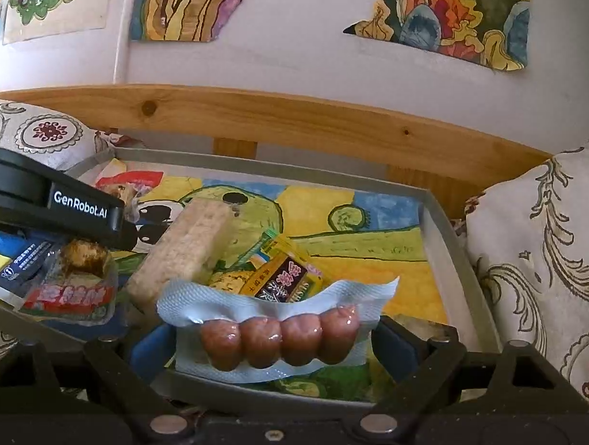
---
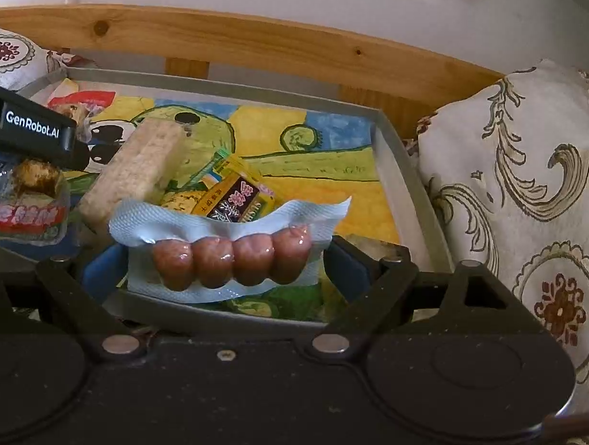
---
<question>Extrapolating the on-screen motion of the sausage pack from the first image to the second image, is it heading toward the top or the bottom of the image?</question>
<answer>the top</answer>
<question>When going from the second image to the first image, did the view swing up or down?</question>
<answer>up</answer>
